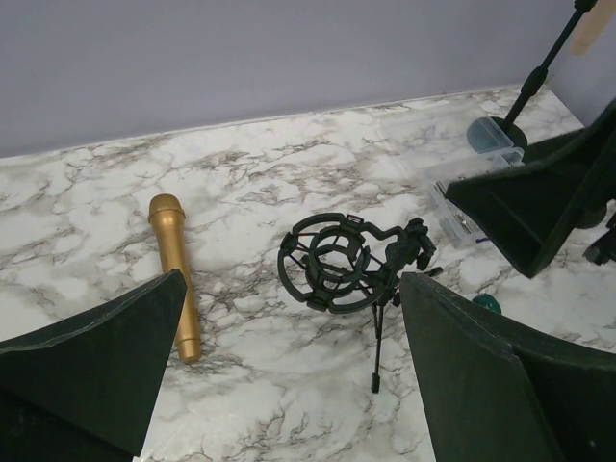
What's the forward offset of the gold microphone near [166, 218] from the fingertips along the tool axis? 26.1 cm
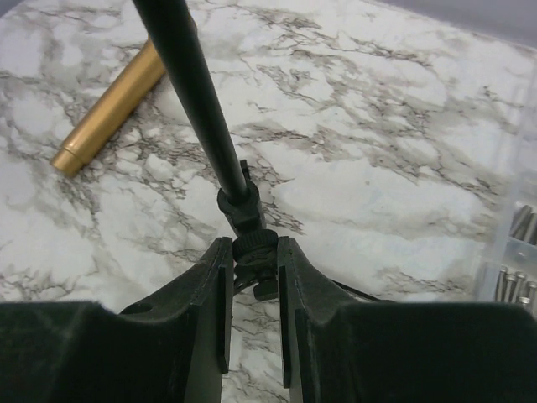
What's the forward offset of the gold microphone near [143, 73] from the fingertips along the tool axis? 26.7 cm
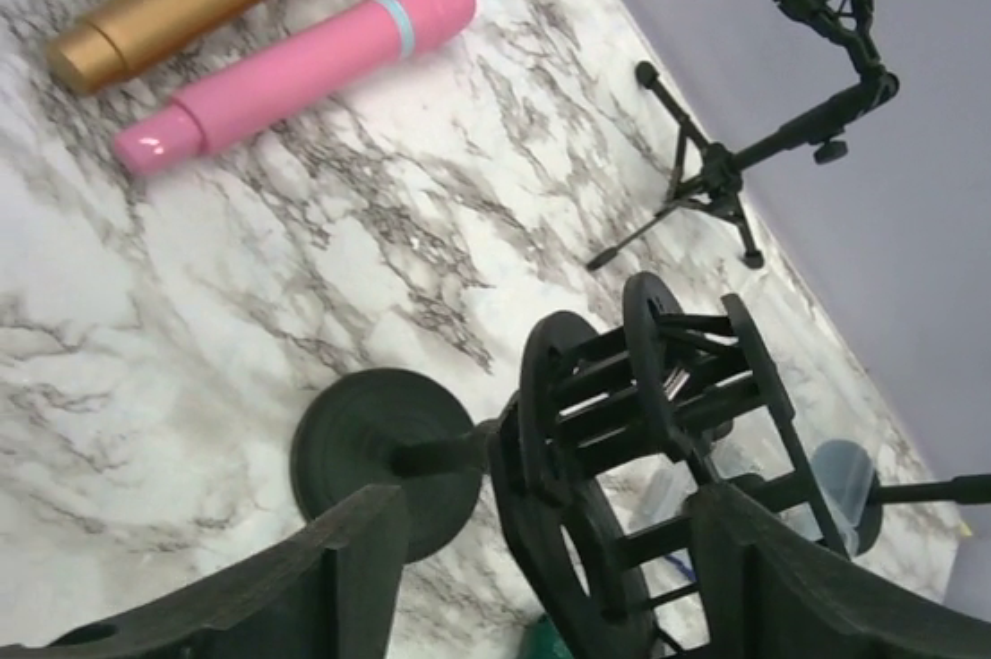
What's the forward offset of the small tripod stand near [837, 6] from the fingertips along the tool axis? 38.6 cm
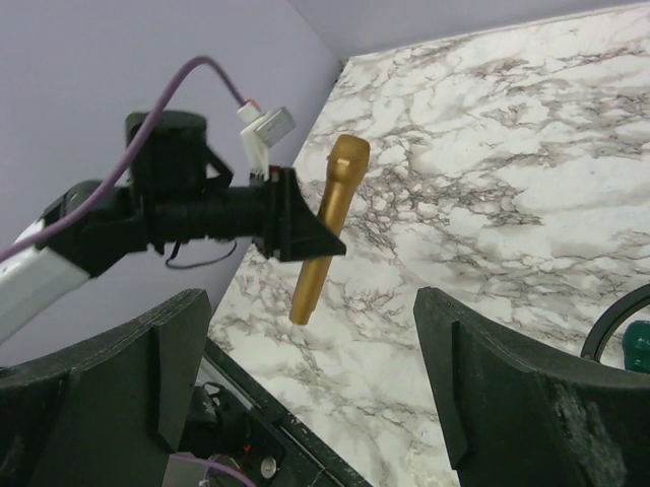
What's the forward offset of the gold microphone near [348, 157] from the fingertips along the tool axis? 28.0 cm
